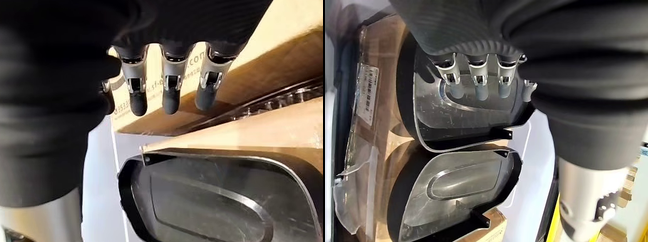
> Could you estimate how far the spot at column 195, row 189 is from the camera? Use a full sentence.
The range from the camera to the spot at column 195, row 189 is 264 mm.
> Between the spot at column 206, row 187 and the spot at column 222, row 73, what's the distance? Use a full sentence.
The distance from the spot at column 206, row 187 to the spot at column 222, row 73 is 154 mm.
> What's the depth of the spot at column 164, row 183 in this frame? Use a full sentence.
The camera depth at the spot at column 164, row 183 is 314 mm.
